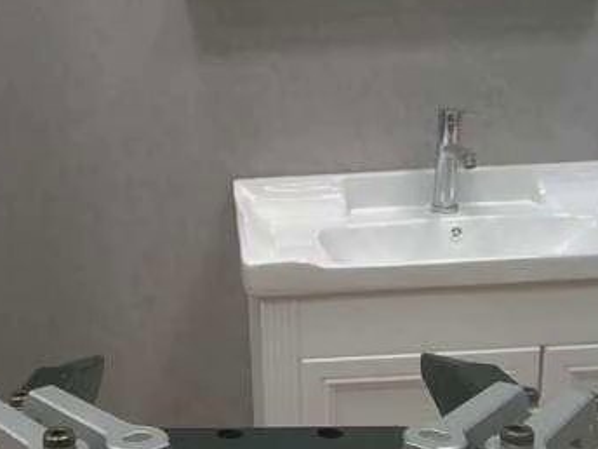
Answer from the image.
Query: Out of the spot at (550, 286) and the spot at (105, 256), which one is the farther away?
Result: The spot at (105, 256).
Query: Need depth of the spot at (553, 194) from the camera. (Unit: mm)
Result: Roughly 166 mm.
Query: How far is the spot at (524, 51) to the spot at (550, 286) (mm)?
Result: Roughly 59 mm.
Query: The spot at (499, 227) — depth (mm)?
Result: Roughly 158 mm.
